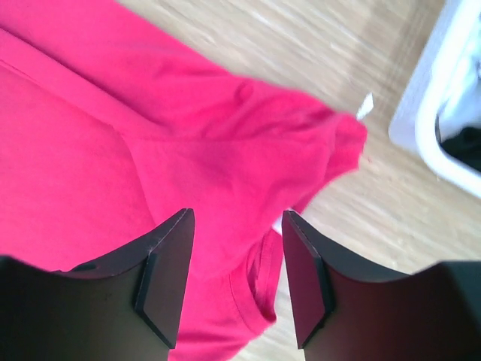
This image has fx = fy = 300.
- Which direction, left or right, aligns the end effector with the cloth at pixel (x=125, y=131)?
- Left
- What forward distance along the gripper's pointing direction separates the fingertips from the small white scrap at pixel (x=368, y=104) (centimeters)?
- Around 17.7 cm
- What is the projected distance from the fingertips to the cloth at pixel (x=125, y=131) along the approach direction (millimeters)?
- Around 128 mm
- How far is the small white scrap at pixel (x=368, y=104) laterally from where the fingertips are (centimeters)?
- Right: 13.6 cm
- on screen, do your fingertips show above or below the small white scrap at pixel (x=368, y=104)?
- Below
